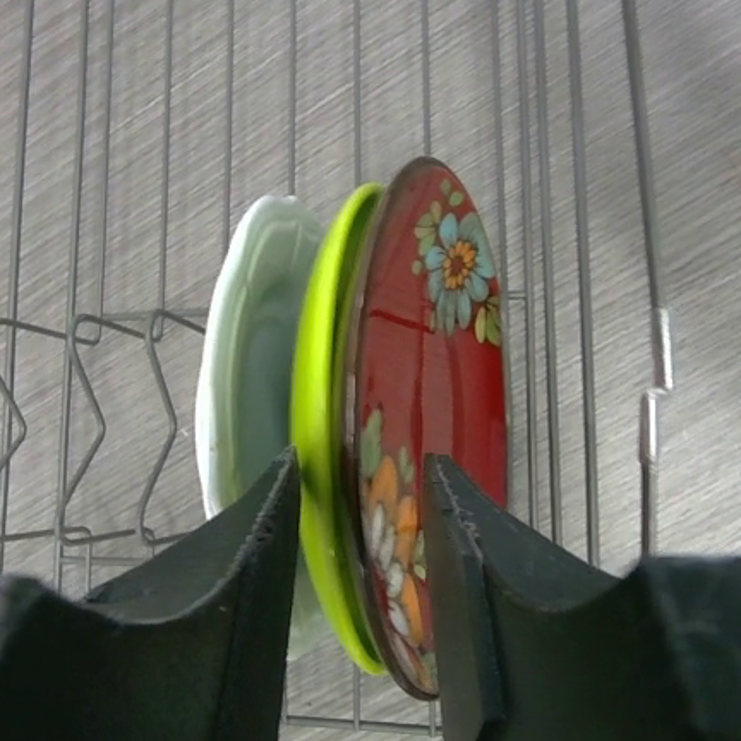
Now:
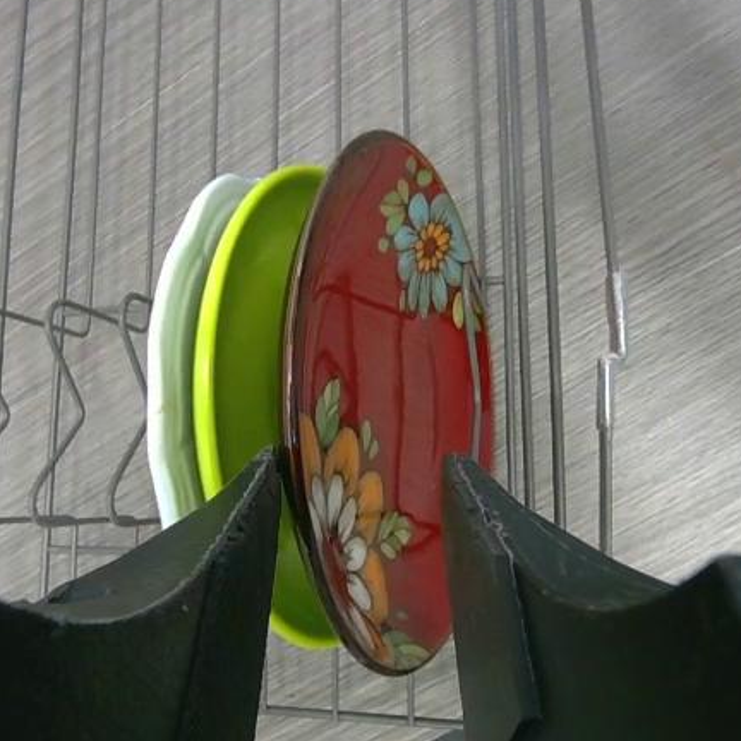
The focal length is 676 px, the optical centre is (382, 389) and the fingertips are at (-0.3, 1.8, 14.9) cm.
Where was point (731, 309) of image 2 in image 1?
out of view
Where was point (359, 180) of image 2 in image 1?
[401, 208]
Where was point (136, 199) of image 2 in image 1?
[145, 201]
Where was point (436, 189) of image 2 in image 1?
[466, 208]
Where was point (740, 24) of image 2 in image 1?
out of view
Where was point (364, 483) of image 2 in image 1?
[400, 508]
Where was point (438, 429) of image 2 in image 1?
[460, 444]
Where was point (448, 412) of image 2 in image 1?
[471, 427]
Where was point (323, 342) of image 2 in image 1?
[370, 373]
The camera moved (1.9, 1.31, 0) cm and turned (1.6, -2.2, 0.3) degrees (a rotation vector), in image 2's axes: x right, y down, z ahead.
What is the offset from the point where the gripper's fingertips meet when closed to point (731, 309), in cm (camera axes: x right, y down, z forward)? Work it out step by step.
In image 1: out of view, so can't triangulate
Depth by eye ≈ 26.9 cm
Right of the camera = (x − centre x) × depth ÷ focal length = (731 − 382) × 26.9 ÷ 676 = 13.9 cm
Down from the camera = (y − centre y) × depth ÷ focal length = (309 − 389) × 26.9 ÷ 676 = -3.2 cm
From the fingertips = (right, down, depth) − fingertips = (13.9, -3.2, 26.9) − (-0.3, 1.8, 14.9) = (14.2, -5.0, 12.0) cm
If I closed now, would that point be between the fingertips? no
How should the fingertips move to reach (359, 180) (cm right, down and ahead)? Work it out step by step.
In image 1: (401, 208)
Lens distortion: small
Without the rotation = (401, 208) rotated by (-1.6, 2.2, -0.3) degrees = (426, 228)
Shift in x = 426 − 359 = 67 px
Pixels from centre = 426 − 382 = 44 px
Depth = (focal length × move right − pixels from centre × move ahead) ÷ shift = (676 × 1.9 − 44 × 0) ÷ 67 = (1284.4 − 0) ÷ 67 = 1284.4 ÷ 67 = 19.2 cm
Right of the camera = (x − centre x) × depth ÷ focal length = (359 − 382) × 19.2 ÷ 676 = -0.7 cm
Down from the camera = (y − centre y) × depth ÷ focal length = (180 − 389) × 19.2 ÷ 676 = -5.9 cm
From the fingertips = (right, down, depth) − fingertips = (-0.7, -5.9, 19.2) − (-0.3, 1.8, 14.9) = (-0.4, -7.7, 4.3) cm
If I closed now, would that point be between the fingertips? no
